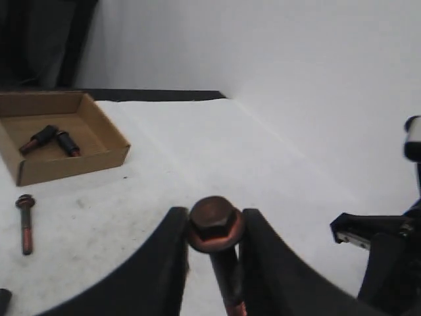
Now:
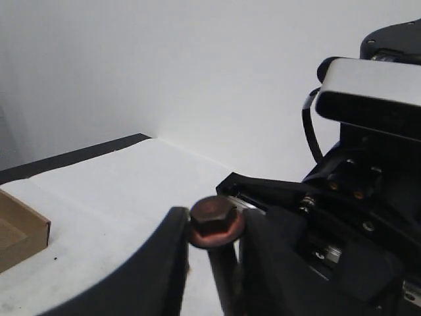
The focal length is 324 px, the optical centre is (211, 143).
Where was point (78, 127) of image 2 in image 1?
[165, 70]
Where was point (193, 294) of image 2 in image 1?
hidden
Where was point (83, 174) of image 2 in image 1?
[162, 113]
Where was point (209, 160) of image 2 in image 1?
[278, 137]
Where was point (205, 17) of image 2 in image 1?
out of view
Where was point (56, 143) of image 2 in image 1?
[141, 79]
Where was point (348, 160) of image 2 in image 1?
moved
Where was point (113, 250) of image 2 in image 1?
[173, 188]
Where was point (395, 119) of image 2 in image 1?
moved
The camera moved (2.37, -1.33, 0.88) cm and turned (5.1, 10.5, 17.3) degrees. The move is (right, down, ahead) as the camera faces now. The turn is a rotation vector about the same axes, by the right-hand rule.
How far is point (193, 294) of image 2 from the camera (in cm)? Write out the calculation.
In image 1: hidden, so can't triangulate
Depth ≈ 42.7 cm
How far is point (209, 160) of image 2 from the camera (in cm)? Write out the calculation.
In image 1: (278, 137)
Lens distortion: small
With the camera's turn undone = (278, 137) rotated by (-5.1, -10.5, -17.3) degrees = (218, 155)
Disparity in x = 218 - 209 = 9 px, too small to triangulate
Depth ≈ 84.6 cm
